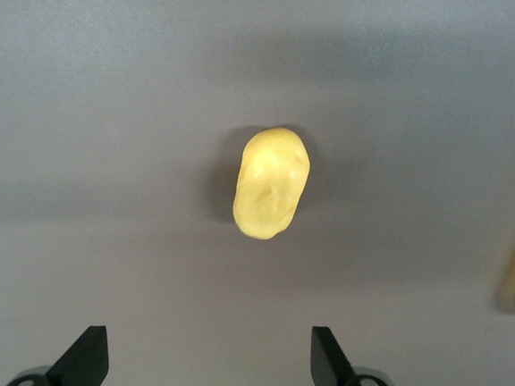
estimated 3D distance, the plain brownish-grey bench at pixel (76, 178) to the potato at pixel (270, 181): 6.9 inches
the potato at pixel (270, 181) real width: 2.1 inches
closest to lens, the potato at pixel (270, 181) or the plain brownish-grey bench at pixel (76, 178): the potato
